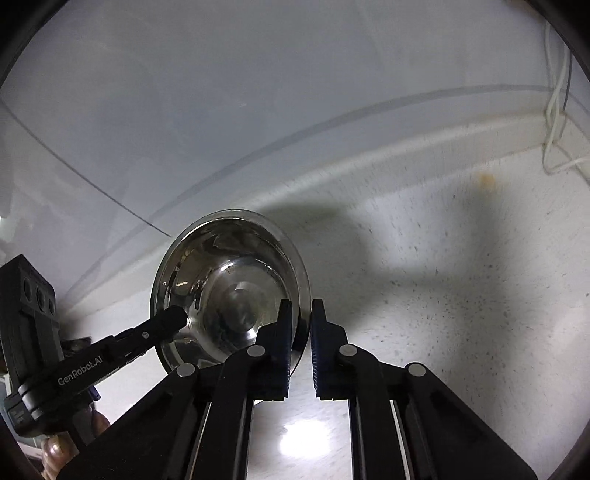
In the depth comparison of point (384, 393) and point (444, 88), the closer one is point (384, 393).
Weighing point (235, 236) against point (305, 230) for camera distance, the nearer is point (235, 236).
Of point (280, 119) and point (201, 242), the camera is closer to point (280, 119).
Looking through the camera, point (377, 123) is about 15.0 cm away.
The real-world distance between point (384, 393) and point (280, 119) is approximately 16.6 cm.
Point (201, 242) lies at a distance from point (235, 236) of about 3.0 cm.
